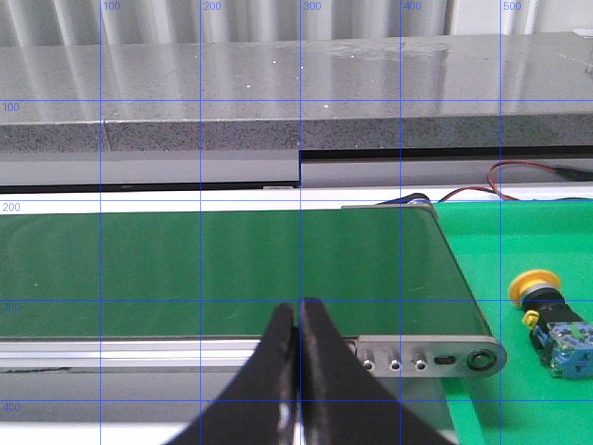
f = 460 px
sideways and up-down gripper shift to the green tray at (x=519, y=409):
14 cm to the right, 15 cm down
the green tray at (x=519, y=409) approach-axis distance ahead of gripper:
13 cm
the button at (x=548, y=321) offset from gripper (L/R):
17 cm to the right
